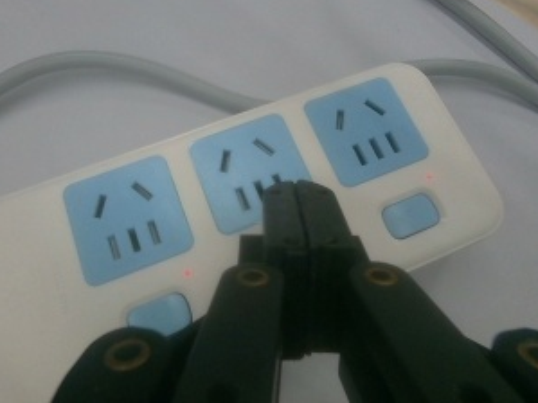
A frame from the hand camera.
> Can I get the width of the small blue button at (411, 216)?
About 1.2 centimeters
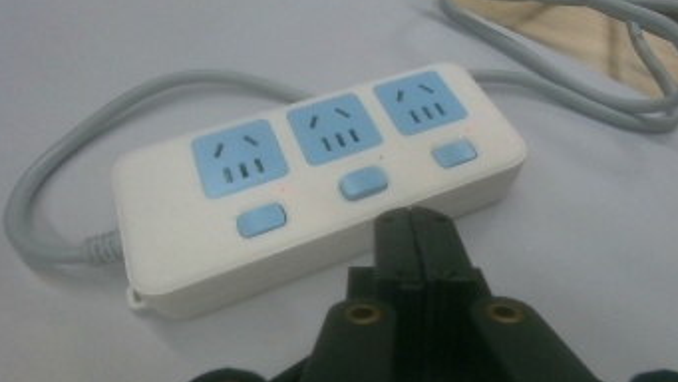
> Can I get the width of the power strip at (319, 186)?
About 7.4 centimeters
